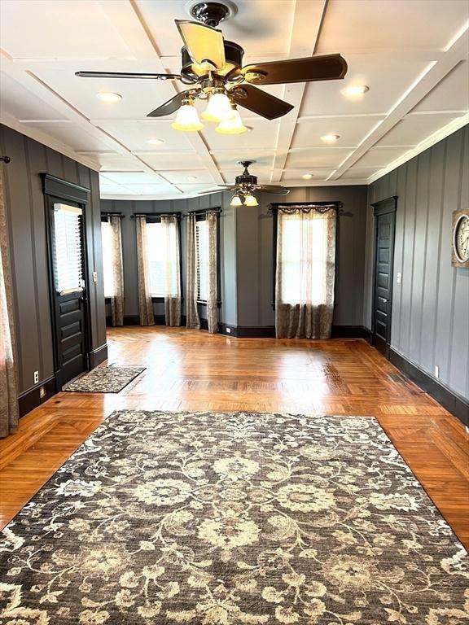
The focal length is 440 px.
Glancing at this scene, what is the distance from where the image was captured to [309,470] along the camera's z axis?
307 cm

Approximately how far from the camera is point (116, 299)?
30.5 feet

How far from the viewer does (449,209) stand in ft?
14.1

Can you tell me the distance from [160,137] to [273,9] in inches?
95.4

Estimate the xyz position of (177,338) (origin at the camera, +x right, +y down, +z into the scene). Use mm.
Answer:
(-1045, 474, 8039)

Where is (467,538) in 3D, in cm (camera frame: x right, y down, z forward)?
(125, 121, 233)

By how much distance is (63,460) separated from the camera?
10.7ft

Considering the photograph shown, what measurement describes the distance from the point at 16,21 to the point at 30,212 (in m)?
2.26

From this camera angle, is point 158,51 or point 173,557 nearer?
point 173,557

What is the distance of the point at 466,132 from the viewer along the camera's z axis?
3.89 meters

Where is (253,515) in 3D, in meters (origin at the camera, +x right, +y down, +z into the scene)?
(0.11, 1.18, 2.54)

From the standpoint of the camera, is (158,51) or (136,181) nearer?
(158,51)

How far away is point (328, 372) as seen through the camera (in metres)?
5.63

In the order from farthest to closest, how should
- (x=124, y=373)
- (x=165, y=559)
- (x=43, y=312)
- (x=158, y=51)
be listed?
1. (x=124, y=373)
2. (x=43, y=312)
3. (x=158, y=51)
4. (x=165, y=559)

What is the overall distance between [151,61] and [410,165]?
3.80m

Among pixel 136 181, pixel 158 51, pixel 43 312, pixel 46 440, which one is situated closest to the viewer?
pixel 158 51

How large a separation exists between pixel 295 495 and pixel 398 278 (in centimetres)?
397

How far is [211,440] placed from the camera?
3566mm

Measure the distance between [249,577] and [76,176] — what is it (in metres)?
4.83

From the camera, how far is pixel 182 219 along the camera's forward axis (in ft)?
29.9

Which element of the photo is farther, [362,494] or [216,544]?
[362,494]

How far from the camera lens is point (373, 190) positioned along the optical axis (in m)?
7.29

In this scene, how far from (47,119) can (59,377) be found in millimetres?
2685
